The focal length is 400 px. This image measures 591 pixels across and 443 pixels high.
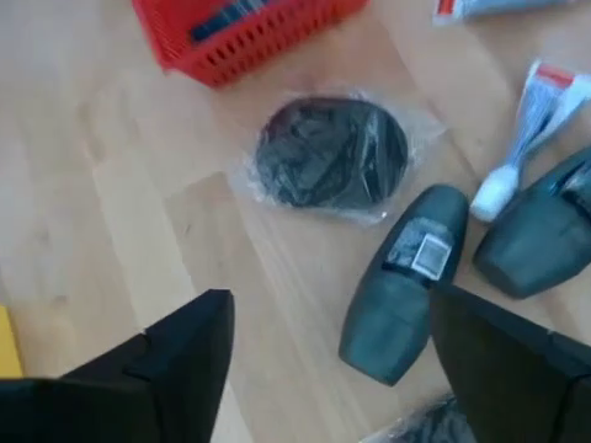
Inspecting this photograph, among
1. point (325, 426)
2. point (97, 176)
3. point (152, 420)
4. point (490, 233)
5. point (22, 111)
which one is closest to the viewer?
point (152, 420)

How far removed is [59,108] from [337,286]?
256 millimetres

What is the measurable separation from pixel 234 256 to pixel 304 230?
0.161 ft

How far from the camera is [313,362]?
238 millimetres

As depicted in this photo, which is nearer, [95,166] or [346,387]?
[346,387]

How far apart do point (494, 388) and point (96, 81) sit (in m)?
0.331

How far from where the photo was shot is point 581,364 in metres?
0.062

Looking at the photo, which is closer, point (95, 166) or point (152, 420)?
point (152, 420)

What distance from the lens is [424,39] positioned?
258 millimetres

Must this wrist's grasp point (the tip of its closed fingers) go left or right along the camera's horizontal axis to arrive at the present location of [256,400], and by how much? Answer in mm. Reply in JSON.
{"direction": "left", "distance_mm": 33}

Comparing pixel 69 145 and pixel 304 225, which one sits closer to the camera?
pixel 304 225

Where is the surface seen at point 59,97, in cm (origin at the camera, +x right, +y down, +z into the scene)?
(-18.6, -9.8, 31.2)

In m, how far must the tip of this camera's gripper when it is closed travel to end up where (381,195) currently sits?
0.138

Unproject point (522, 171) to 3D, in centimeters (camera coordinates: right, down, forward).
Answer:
(11.9, -2.6, 20.9)

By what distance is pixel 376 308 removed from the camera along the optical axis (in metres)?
0.199

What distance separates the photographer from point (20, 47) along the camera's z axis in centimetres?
32.9

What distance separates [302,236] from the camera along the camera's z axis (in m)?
0.252

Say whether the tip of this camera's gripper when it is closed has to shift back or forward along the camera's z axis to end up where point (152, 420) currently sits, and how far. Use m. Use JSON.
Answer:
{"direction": "back", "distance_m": 0.050}

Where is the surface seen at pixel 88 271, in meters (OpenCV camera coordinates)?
(-0.148, 0.036, 0.281)

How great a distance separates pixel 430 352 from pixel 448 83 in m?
0.164

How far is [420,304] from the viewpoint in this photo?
0.198 meters

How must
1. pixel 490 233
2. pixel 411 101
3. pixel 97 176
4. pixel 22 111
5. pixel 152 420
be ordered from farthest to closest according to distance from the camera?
pixel 22 111 > pixel 97 176 > pixel 411 101 > pixel 490 233 > pixel 152 420

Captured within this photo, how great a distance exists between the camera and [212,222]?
267mm

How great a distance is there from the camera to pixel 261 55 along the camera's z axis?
0.889 ft

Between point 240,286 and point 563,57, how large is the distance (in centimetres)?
24.0

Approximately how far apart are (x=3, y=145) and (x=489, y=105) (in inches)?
14.18

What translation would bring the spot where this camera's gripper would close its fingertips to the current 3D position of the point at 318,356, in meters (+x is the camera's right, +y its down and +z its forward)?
(0.004, 0.061, 0.129)
